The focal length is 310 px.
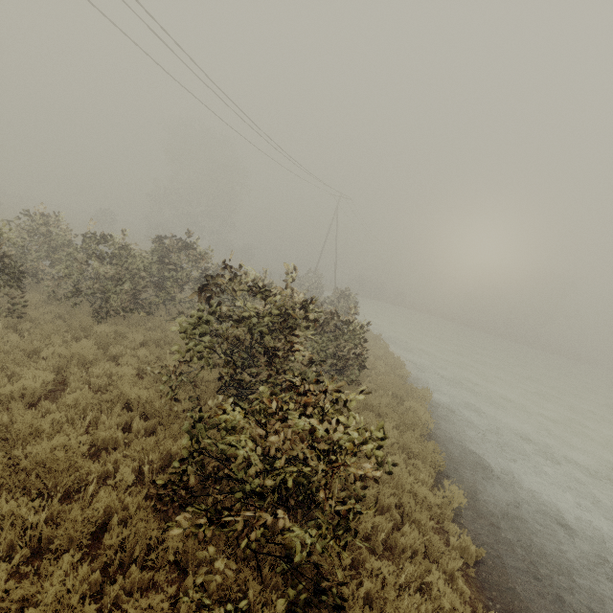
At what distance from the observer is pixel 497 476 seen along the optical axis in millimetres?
8453

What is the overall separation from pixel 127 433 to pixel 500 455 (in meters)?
10.6

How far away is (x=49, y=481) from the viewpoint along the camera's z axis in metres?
4.35

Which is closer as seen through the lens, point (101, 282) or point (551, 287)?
point (101, 282)

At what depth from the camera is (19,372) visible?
656 centimetres

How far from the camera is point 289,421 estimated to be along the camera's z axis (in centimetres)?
331

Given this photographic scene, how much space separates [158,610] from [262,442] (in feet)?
6.20

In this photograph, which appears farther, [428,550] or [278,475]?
[428,550]

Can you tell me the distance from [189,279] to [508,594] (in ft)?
43.2

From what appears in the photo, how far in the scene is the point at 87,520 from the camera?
394 centimetres

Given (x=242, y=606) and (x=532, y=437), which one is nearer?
(x=242, y=606)

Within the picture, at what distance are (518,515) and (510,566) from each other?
1.94 m

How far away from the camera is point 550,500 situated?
318 inches

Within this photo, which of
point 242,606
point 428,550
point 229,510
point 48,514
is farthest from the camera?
point 428,550

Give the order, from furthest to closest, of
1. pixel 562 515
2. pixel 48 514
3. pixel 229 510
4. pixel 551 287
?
pixel 551 287
pixel 562 515
pixel 48 514
pixel 229 510

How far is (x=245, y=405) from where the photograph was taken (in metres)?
6.07

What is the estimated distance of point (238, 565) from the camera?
389 cm

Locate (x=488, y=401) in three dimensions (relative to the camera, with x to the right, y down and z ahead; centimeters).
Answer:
(914, 477, 1535)

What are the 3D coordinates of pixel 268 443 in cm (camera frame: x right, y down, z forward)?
(-46, 169, 377)

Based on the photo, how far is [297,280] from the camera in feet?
106

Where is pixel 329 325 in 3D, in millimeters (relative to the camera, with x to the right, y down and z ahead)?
(695, 577, 9461)

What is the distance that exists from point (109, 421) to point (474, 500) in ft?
26.4
